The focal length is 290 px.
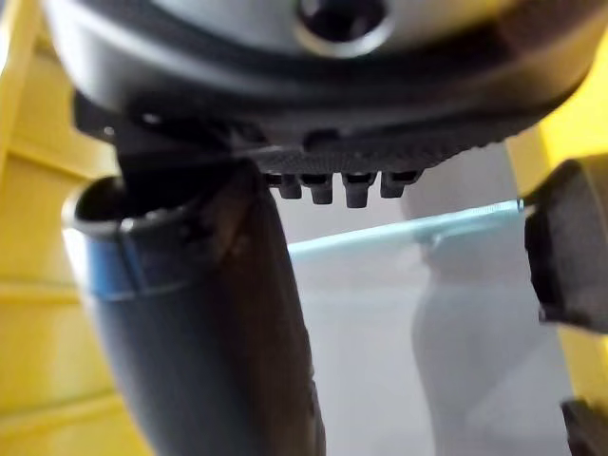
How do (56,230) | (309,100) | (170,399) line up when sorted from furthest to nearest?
(56,230)
(170,399)
(309,100)

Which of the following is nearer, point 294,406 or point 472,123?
point 472,123

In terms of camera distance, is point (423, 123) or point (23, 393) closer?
point (423, 123)

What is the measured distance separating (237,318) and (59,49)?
0.131 metres

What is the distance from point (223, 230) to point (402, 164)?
4.4 centimetres

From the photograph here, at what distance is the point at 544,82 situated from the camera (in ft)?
0.185

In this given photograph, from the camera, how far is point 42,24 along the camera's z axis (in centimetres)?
10.8

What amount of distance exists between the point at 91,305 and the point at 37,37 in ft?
0.424

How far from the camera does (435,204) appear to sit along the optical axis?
4.98 inches

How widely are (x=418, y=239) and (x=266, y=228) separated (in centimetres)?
8.4

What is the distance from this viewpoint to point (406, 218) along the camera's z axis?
0.129 meters

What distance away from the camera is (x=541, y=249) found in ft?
0.313

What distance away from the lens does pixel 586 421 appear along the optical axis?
96 millimetres

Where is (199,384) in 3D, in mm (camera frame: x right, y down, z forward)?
(-27, 37, 70)

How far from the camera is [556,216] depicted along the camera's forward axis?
90 mm

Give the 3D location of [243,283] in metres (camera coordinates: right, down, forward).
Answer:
(-0.016, 0.012, 0.069)

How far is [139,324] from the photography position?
0.064 m

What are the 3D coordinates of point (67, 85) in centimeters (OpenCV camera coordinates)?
(-10.8, -6.6, 12.7)

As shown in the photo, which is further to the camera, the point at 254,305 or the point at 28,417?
the point at 28,417

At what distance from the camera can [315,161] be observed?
0.067 metres

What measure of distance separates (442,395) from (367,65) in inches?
4.93

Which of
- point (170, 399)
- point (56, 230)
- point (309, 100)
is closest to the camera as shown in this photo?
point (309, 100)

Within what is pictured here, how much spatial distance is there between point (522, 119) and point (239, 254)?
0.209ft
